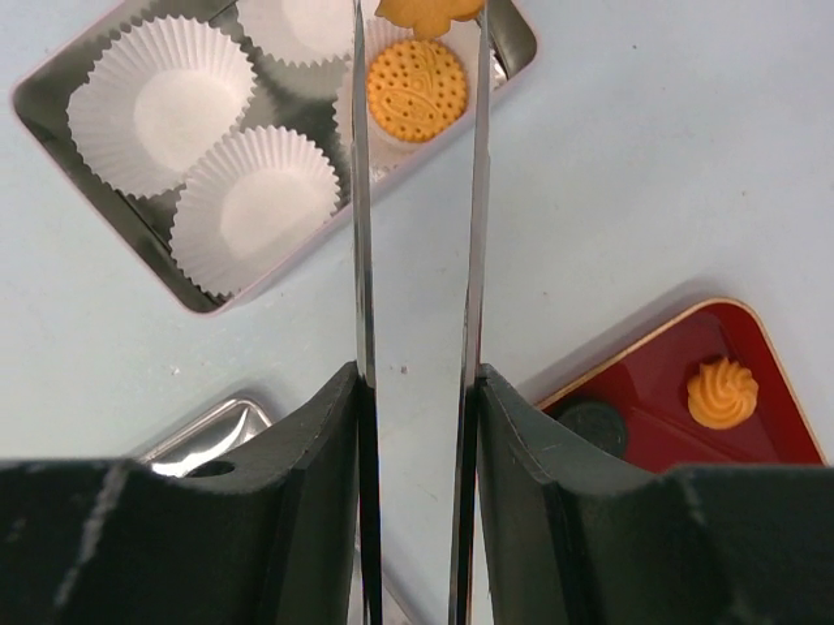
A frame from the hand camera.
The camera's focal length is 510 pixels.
Prompt: Is the flower-shaped orange cookie seen at (725, 389) more than 2 centimetres in width? Write 1 for yes and 0 for no.
Response: 1

Prompt: Which of the flower-shaped orange cookie seen at (725, 389) and the dotted round orange cookie seen at (418, 94) is at the greater distance from the camera?
Response: The flower-shaped orange cookie

Prompt: i need the depth for the white fluted paper cup seen at (163, 94)
Response: 23.7 centimetres

